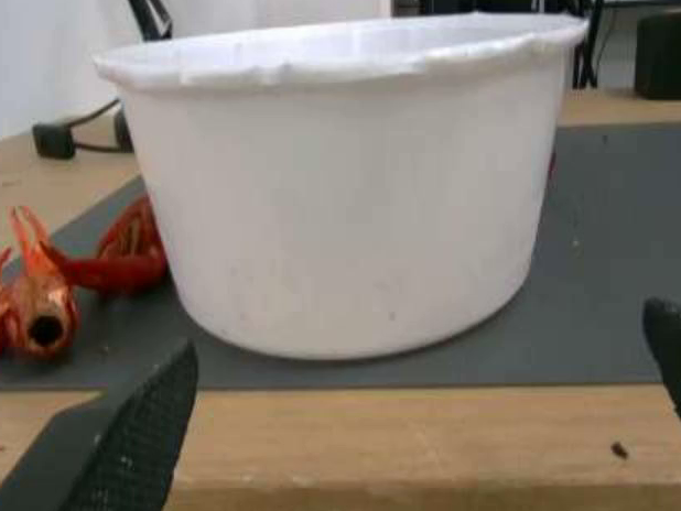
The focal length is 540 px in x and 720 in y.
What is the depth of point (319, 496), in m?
0.168
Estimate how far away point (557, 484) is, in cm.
16.0
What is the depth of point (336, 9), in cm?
70.3
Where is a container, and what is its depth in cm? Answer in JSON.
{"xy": [345, 173], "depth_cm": 17.7}
